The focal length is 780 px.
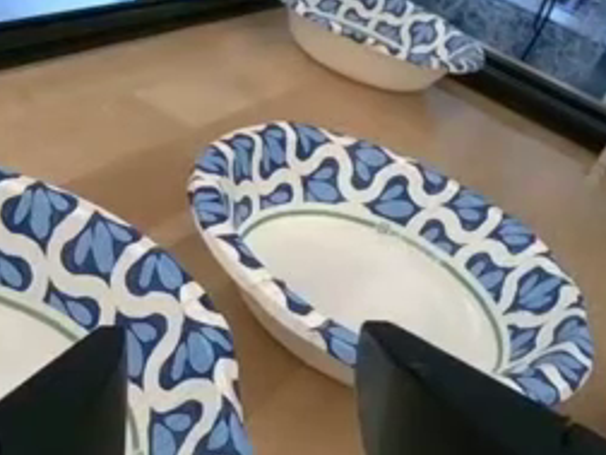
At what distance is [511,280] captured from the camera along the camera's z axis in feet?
1.28

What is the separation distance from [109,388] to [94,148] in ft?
1.11

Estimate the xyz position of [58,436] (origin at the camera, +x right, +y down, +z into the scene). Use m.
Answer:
(-0.023, 0.020, 0.071)

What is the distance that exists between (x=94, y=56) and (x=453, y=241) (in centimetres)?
26.3

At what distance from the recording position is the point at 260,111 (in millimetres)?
532

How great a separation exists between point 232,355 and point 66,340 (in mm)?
68

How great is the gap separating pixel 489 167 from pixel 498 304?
9.18 inches

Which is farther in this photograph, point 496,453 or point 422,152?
point 422,152

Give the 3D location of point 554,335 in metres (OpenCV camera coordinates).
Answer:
(0.103, 0.046, 0.349)

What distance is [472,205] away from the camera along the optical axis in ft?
1.35

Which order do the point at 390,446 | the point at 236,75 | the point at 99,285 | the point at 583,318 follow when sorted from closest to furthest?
the point at 390,446 < the point at 99,285 < the point at 583,318 < the point at 236,75

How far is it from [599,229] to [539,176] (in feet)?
0.22

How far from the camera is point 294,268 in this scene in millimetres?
376

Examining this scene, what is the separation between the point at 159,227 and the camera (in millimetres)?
373

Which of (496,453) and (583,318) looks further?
(583,318)

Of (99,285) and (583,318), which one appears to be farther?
(583,318)

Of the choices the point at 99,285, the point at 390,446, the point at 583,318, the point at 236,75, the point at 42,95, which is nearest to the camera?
the point at 390,446

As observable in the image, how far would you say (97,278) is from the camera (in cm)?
26.8

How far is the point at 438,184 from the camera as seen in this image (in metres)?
0.42

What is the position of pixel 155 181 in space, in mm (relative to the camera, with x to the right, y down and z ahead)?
(-78, -24, 405)

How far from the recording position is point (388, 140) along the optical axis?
0.57 metres

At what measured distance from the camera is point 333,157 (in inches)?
16.45

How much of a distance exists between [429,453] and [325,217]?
0.33m
